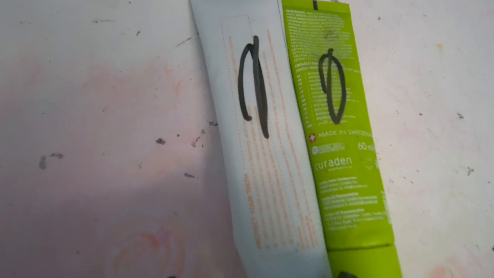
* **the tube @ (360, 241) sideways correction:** 4 cm right.
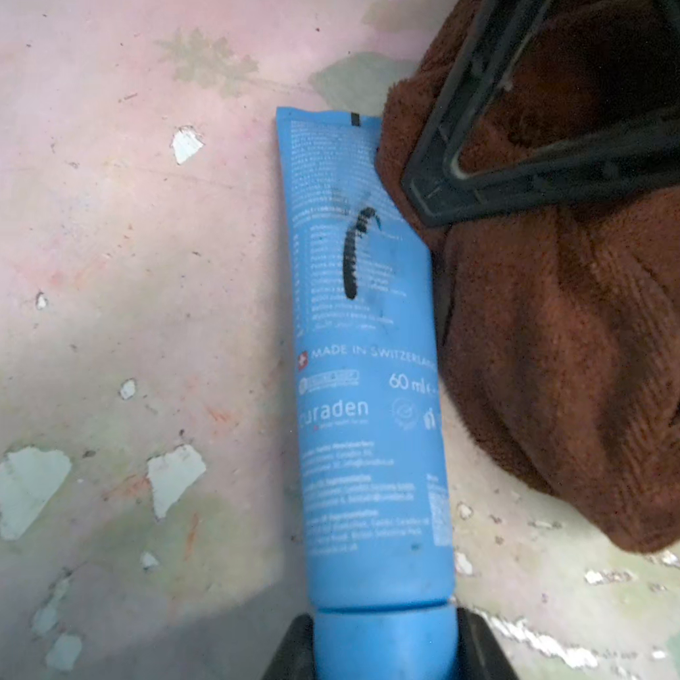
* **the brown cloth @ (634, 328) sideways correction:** 5 cm right.
